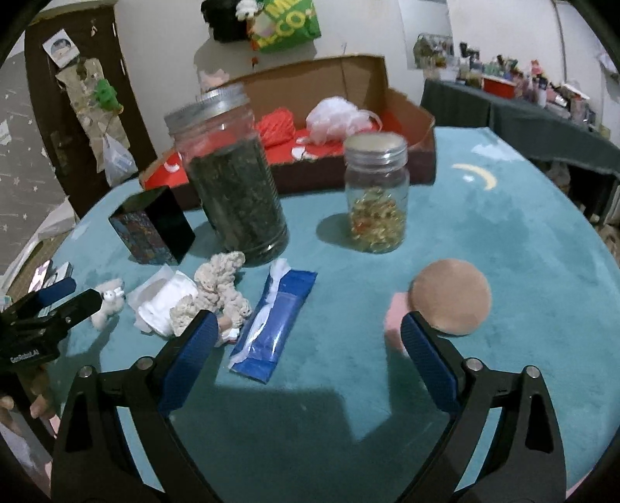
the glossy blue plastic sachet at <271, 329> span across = 2.4 centimeters
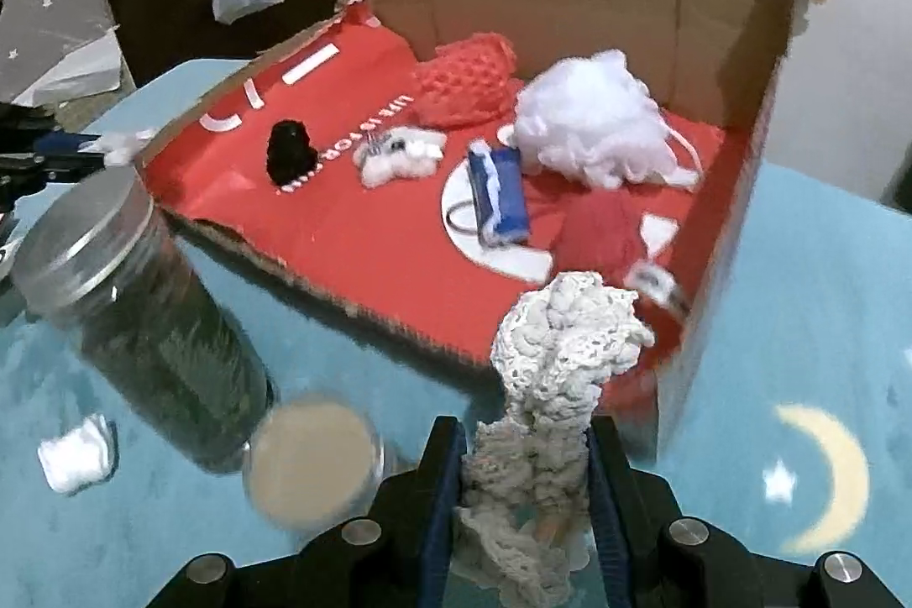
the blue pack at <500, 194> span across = 2.8 centimeters
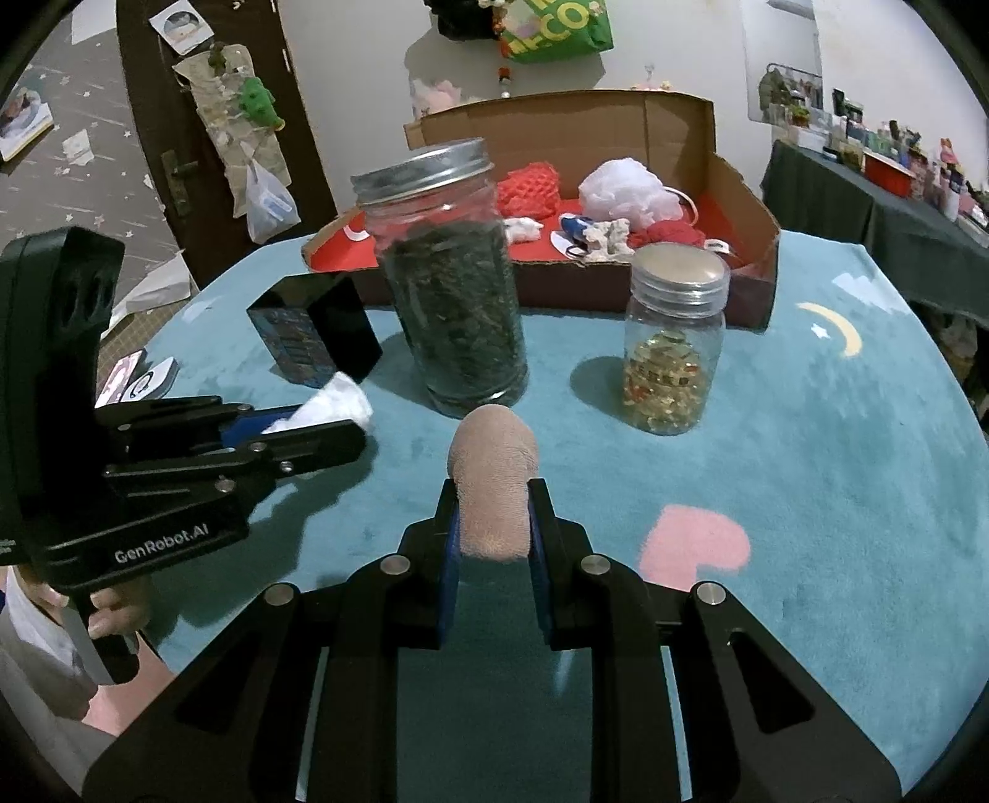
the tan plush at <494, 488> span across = 2.2 centimeters
